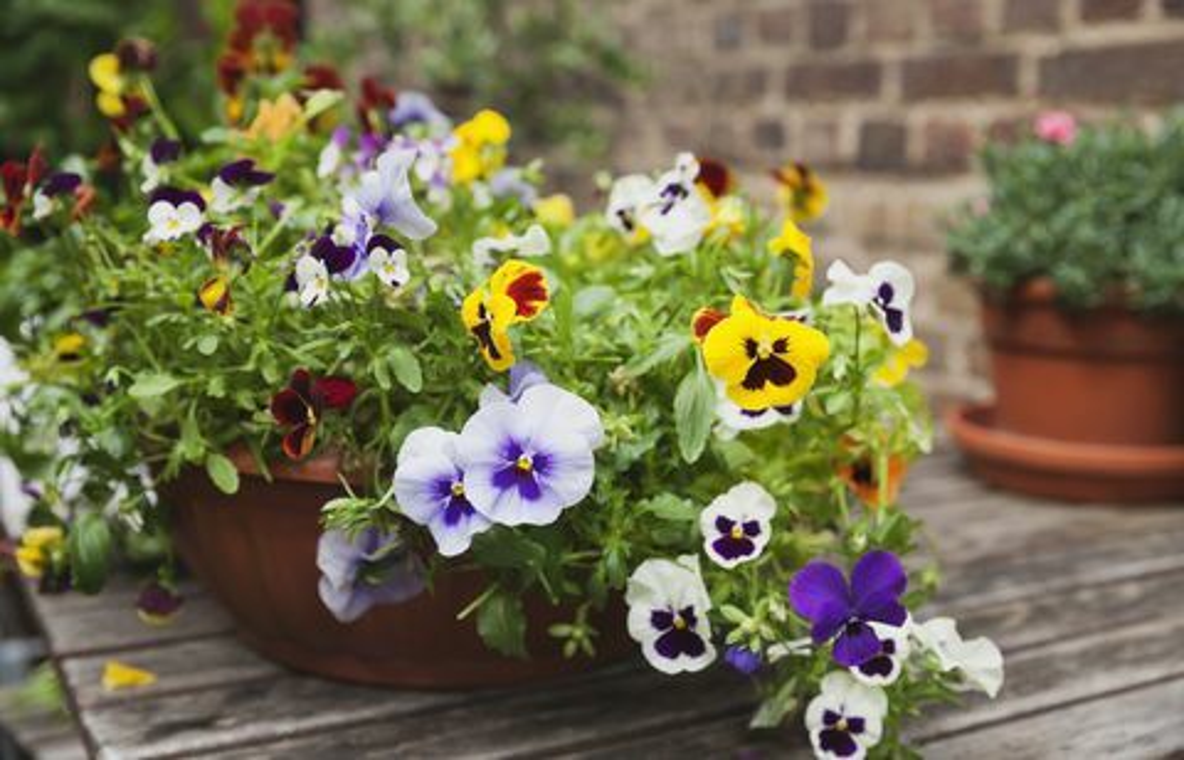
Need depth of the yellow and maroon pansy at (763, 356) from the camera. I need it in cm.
around 96.8 cm
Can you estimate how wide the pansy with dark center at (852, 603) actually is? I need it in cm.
around 5.0 cm
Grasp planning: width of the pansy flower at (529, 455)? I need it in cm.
around 6.4 cm
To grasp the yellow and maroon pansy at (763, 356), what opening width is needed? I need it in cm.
around 5.5 cm
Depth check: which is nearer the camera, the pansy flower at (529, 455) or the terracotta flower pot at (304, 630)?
the pansy flower
